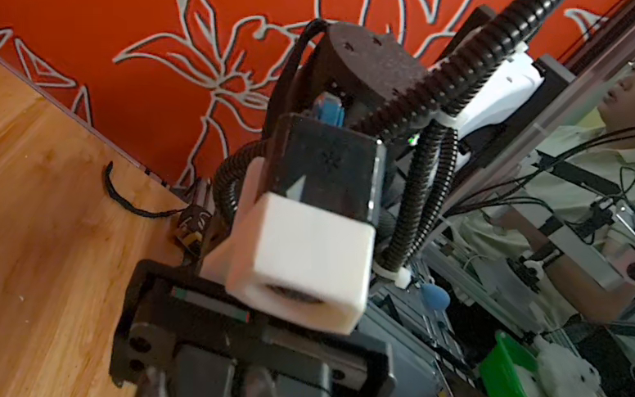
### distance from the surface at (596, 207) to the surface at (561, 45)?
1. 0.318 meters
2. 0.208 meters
2

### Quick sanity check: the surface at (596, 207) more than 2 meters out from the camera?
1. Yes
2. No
2

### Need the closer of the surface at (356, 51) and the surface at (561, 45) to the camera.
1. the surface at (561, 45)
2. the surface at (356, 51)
2

